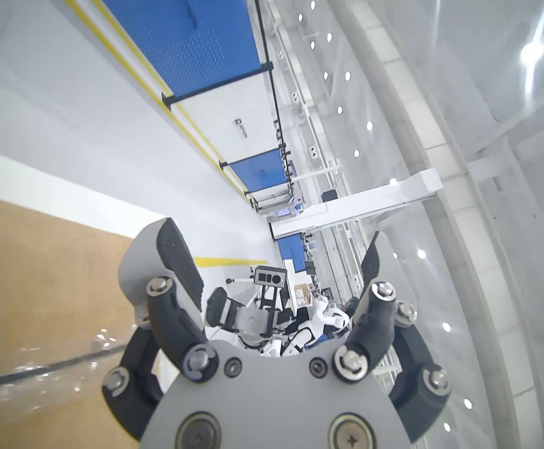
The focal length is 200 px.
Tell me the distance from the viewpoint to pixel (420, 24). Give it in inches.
about 223.2 in

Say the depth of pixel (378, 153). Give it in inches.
about 296.1 in

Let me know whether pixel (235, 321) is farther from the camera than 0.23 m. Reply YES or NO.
YES

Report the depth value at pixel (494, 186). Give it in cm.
about 480.1 cm

